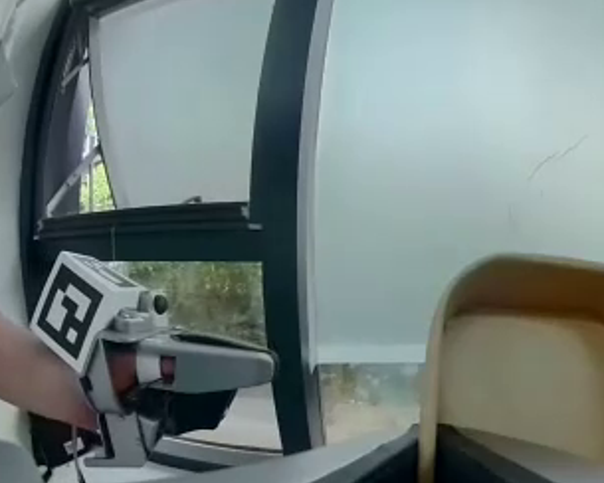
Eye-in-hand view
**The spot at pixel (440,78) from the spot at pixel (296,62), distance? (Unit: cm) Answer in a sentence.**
In the real scene, the spot at pixel (440,78) and the spot at pixel (296,62) are separated by 33.7cm, point to point.

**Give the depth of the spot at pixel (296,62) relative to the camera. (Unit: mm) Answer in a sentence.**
The spot at pixel (296,62) has a depth from the camera of 628mm.

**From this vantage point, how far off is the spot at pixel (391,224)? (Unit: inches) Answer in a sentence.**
From the lens, the spot at pixel (391,224) is about 26.8in away.

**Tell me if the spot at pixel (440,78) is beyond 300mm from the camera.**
Yep

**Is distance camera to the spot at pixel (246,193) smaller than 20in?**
Nope

